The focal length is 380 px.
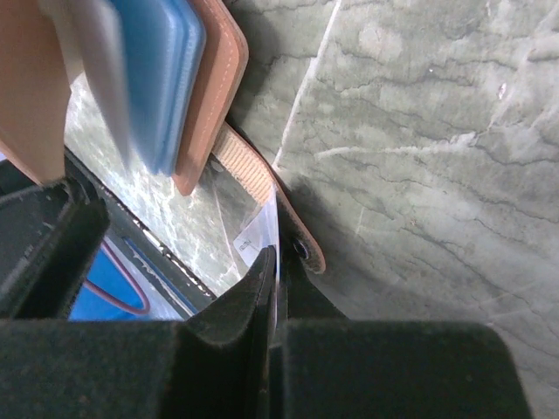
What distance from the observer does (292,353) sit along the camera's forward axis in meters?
0.031

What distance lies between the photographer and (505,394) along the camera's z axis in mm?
29

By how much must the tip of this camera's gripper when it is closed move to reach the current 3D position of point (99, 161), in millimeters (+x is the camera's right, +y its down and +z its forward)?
(-154, -58, 177)

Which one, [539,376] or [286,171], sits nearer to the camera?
[539,376]

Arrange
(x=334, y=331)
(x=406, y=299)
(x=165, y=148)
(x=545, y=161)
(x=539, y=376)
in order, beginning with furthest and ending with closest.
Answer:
(x=165, y=148), (x=406, y=299), (x=539, y=376), (x=545, y=161), (x=334, y=331)

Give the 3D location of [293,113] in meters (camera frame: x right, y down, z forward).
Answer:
(0.004, -0.027, 0.107)

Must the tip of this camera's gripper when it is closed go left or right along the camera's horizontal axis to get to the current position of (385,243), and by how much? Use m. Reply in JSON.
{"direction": "right", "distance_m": 0.029}

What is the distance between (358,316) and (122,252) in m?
0.394

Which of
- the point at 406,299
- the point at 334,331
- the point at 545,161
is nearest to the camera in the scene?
the point at 334,331

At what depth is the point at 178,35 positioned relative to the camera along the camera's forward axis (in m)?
0.099

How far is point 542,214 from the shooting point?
2.70 inches

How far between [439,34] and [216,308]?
72 mm

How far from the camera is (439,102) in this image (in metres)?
0.073

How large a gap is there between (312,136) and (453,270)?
0.051 m

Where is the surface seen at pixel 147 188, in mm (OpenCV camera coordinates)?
(-89, -14, 258)

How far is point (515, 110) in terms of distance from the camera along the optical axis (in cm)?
6.3

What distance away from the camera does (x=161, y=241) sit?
1.011 ft

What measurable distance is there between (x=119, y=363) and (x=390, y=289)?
0.098m

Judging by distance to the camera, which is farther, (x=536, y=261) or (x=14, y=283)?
(x=14, y=283)

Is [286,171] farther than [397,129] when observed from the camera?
Yes

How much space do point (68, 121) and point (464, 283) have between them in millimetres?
345

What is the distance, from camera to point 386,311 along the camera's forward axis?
0.407 feet

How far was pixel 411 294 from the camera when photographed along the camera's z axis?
0.110 meters

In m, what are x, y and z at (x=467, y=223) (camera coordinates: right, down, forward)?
(0.042, 0.003, 0.082)

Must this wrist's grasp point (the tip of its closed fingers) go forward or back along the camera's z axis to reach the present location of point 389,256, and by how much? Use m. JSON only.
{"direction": "back", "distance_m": 0.041}

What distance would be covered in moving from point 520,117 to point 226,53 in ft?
0.237

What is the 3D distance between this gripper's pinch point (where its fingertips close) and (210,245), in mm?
84
